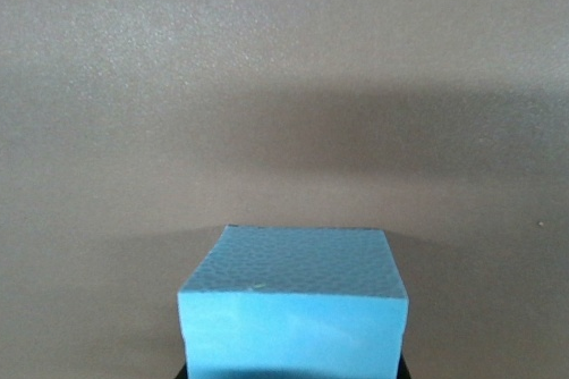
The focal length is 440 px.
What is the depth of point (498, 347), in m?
0.184
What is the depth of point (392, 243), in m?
0.170
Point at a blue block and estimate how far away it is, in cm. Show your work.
Pixel: (294, 311)
Edge pixels: (186, 352), (399, 356)
Size in pixels = √((399 - 186)² + (356 - 352)²) = 213 px
True size ≈ 5.9 cm
Depth = focal length · true size / size in pixels = 440 · 5.9 / 213 = 12.2 cm
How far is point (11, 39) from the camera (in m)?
0.145
